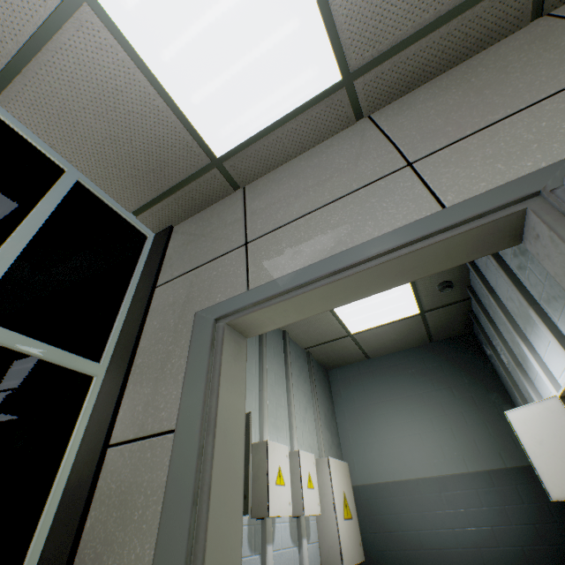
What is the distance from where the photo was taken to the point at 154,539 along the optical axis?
1004mm

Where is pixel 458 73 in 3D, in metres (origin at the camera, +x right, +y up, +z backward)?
(1.02, 1.21, -1.64)

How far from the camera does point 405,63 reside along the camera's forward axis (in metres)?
1.67

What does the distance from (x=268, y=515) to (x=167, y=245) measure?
7.18 ft

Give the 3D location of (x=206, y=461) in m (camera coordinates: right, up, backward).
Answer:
(-0.29, -0.67, -1.06)

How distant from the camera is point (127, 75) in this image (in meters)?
1.63

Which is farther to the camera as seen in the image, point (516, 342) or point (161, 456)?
point (516, 342)

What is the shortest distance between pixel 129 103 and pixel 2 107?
0.76m

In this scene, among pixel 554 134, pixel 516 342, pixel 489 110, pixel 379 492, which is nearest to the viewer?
pixel 554 134

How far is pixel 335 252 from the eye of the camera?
4.39 ft

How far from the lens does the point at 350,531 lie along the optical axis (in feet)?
9.80

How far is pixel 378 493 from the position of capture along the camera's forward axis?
375 cm

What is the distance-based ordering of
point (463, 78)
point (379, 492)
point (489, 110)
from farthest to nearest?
point (379, 492) → point (463, 78) → point (489, 110)

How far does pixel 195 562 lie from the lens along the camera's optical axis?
889 millimetres

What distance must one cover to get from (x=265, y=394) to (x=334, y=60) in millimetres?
2740

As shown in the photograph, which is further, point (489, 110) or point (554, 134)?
point (489, 110)

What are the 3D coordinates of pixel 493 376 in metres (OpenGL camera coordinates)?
(2.86, -1.28, -3.83)

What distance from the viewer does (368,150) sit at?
5.46ft

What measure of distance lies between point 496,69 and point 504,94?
260mm

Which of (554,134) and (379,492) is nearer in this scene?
(554,134)

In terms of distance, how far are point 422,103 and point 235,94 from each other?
112 centimetres

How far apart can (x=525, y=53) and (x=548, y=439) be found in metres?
2.22

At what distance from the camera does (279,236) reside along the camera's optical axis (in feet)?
5.36
